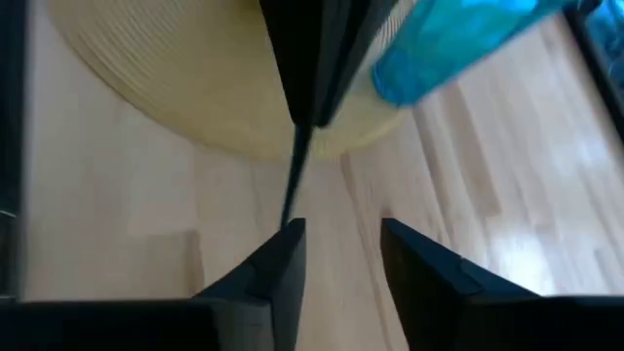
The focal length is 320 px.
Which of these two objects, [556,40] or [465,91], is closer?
[465,91]

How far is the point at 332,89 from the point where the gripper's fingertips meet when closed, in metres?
0.052

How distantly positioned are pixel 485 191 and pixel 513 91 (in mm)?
175

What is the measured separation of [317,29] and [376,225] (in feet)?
0.659

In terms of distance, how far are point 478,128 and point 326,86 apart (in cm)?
31.2

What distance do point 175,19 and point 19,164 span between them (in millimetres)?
149

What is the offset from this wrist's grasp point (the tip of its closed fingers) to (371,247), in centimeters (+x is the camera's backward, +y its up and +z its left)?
(-15.4, -4.1, -3.5)

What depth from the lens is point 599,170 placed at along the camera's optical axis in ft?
1.477

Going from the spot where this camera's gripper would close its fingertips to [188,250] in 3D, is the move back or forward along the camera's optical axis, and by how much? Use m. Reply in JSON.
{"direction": "forward", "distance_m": 0.098}

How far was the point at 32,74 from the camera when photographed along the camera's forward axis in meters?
0.201

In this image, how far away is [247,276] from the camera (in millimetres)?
66

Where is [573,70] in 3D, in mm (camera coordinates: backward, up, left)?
(-512, 173, -419)

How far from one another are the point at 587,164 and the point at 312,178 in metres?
0.427

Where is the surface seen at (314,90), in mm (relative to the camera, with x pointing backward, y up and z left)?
(-112, 30, 1)

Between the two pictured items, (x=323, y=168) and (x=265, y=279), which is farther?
(x=323, y=168)

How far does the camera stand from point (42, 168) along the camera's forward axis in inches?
7.42

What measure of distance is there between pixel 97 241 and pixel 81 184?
0.121 ft

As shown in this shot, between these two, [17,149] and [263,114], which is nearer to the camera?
[17,149]

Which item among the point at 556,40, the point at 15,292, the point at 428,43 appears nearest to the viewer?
the point at 15,292

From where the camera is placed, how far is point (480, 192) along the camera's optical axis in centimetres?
33.6

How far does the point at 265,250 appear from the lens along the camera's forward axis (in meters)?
0.080

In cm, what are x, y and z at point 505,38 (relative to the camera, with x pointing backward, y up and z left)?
(-21.1, 9.3, -12.7)

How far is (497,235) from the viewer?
327 mm

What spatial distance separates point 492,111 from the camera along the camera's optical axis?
0.388 metres

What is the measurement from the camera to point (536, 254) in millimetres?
343

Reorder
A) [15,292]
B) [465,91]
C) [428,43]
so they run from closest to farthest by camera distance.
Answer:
[15,292]
[428,43]
[465,91]

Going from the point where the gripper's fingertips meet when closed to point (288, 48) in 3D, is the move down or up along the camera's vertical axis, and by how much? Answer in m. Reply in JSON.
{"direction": "up", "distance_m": 0.063}
